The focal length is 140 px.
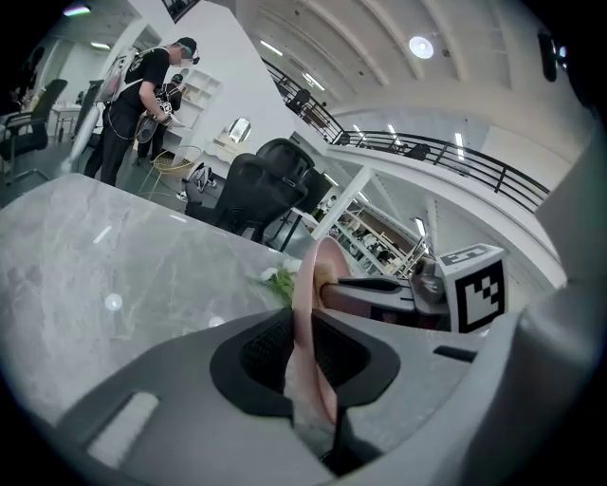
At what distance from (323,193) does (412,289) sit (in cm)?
159.8

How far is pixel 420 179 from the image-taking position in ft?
7.228

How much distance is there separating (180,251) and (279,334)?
1.262 feet

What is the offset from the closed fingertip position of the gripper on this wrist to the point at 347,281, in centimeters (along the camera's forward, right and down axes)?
(6.1, 4.9, -0.2)

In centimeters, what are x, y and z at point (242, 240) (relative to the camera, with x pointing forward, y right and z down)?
(53.4, -23.1, 0.2)

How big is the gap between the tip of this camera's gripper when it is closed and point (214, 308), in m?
0.271

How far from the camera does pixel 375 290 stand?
13.6 cm

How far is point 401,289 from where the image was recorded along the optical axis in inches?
5.22

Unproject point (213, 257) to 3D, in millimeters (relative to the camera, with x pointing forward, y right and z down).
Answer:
(379, -256, 51)

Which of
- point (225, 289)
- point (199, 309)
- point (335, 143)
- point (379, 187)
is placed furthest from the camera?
point (335, 143)

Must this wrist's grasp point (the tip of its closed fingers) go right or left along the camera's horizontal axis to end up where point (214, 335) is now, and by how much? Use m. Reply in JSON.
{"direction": "left", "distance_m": 0.053}

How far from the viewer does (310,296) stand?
10.6cm

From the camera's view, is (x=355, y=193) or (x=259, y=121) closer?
(x=259, y=121)

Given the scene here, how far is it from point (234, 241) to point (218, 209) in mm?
310

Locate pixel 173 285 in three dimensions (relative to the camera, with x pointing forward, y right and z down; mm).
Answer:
(239, -276, 97)

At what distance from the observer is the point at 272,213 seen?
0.854 m

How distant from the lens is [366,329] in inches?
2.69

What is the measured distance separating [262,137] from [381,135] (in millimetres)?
3333

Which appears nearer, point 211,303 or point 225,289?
point 211,303

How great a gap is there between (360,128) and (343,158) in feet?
4.717

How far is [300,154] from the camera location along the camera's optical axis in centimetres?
62.4

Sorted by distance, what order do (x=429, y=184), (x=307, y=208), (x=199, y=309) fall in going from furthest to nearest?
(x=429, y=184)
(x=307, y=208)
(x=199, y=309)

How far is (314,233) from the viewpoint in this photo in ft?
12.651

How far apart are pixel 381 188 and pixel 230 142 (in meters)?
4.282

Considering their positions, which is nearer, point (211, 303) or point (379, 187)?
point (211, 303)

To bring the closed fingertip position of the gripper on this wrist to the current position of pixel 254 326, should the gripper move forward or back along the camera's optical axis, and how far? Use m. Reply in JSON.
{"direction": "back", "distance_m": 0.038}

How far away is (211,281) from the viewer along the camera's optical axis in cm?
31.5
